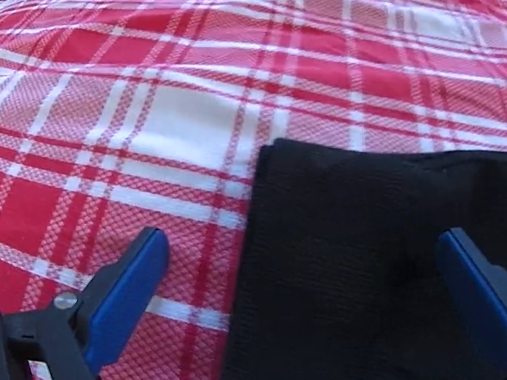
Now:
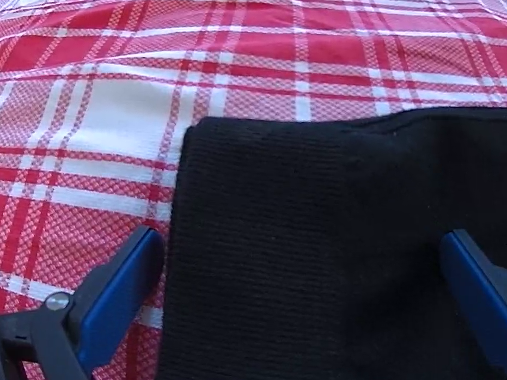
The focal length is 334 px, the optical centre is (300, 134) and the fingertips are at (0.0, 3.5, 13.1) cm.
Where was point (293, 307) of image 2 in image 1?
[350, 315]
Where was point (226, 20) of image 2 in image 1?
[284, 41]
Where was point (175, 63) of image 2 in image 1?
[239, 80]
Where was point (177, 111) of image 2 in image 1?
[241, 127]
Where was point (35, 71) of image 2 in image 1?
[92, 66]
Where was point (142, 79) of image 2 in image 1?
[208, 91]
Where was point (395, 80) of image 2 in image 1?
[437, 119]
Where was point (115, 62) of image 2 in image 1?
[179, 70]
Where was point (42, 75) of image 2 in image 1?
[102, 73]
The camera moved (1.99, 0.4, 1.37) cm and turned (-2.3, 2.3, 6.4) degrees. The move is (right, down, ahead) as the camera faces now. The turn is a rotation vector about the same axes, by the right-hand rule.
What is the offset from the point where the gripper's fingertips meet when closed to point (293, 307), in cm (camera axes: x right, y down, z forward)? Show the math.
Match in image 1: (350, 315)
Lens distortion: too large to triangulate
Depth ≈ 8.3 cm
Right of the camera ≈ -0.2 cm
Down from the camera ≈ 4.7 cm
Offset = (right, down, depth) - fingertips = (-0.2, 4.7, 8.3) - (0.0, 3.5, 13.1) = (-0.2, 1.2, -4.8) cm
Between the fingers? maybe
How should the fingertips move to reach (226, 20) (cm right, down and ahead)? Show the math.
Match in image 1: (284, 41)
Lens distortion: too large to triangulate
Depth ≈ 19.4 cm
Right of the camera ≈ -4.5 cm
Down from the camera ≈ -7.1 cm
Offset = (right, down, depth) - fingertips = (-4.5, -7.1, 19.4) - (0.0, 3.5, 13.1) = (-4.5, -10.6, 6.3) cm
Between the fingers? no
